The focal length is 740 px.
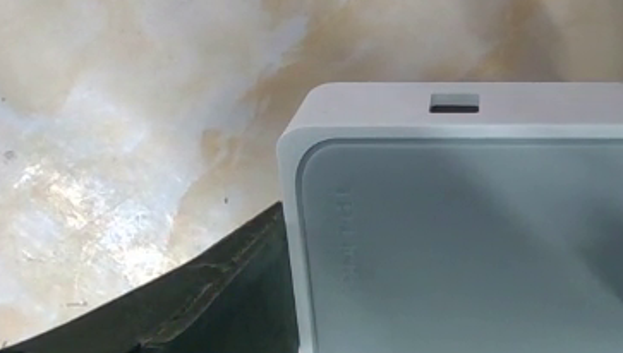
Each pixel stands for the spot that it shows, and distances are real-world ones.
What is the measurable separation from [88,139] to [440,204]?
89 mm

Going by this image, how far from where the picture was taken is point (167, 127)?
0.583 ft

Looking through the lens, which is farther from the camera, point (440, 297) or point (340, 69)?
point (340, 69)

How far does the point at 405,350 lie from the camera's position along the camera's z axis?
0.14m

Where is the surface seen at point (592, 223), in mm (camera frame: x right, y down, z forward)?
(47, 8, 119)

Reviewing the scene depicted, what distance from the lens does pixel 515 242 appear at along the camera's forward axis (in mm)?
124

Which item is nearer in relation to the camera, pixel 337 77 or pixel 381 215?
pixel 381 215

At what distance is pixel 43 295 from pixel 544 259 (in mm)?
120

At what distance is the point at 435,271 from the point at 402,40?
0.212 ft

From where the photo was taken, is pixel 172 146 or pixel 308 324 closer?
pixel 308 324

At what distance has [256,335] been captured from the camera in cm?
12.0

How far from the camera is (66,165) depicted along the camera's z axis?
18.0 cm

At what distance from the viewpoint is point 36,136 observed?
6.99 inches

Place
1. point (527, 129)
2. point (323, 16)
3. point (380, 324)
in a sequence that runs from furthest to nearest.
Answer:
point (323, 16)
point (380, 324)
point (527, 129)

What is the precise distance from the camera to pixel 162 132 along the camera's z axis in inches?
7.01

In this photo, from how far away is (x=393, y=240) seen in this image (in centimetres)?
12.8

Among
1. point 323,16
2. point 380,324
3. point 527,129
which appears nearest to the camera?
point 527,129

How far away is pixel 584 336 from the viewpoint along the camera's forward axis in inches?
5.07

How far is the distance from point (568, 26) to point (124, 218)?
114 mm

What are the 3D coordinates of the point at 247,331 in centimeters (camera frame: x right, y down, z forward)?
(-0.9, 2.3, 11.6)

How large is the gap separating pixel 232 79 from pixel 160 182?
29 mm

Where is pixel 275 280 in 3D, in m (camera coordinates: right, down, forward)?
(-0.005, 0.017, 0.128)

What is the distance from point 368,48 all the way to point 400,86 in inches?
1.41
